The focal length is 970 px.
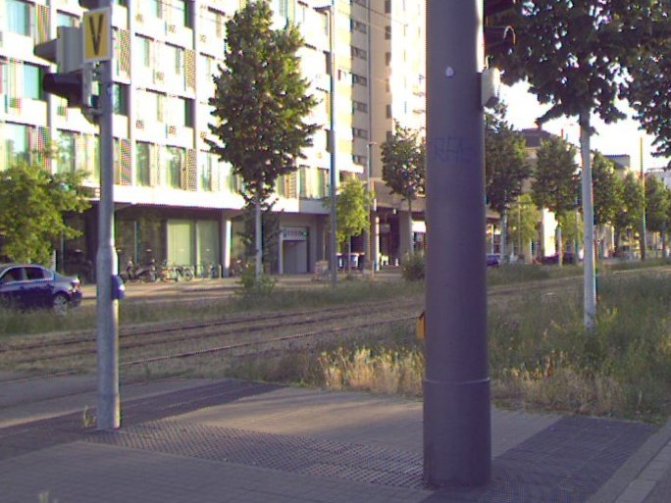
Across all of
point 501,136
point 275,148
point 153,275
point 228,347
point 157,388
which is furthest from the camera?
point 153,275

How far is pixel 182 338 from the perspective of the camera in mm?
14987

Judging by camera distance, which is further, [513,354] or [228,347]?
[228,347]

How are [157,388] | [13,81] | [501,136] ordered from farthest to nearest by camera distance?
1. [13,81]
2. [501,136]
3. [157,388]

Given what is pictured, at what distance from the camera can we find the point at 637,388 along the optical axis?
9.13 metres

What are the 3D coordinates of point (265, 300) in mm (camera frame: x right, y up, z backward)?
(-1600, -1094, -22839)

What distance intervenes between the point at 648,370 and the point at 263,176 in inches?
652

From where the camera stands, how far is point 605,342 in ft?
36.4

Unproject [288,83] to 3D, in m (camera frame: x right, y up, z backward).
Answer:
(-1.14, 4.15, -24.88)

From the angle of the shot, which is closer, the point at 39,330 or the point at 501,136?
the point at 39,330

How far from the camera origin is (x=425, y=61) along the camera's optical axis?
6001 millimetres

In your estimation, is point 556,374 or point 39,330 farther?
point 39,330

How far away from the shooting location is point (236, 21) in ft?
83.7

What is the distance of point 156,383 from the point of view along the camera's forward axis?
9873mm

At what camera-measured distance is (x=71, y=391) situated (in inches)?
377

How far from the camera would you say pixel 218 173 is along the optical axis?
197 feet

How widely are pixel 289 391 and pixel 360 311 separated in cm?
1064

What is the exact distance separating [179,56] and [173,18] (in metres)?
2.12

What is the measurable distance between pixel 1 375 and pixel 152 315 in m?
8.14

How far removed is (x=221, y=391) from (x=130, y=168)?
4514cm

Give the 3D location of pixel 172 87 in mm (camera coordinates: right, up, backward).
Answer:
(-9229, 9030, -56058)

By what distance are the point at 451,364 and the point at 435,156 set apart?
124 cm

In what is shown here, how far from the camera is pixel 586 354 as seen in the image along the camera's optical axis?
36.3 feet
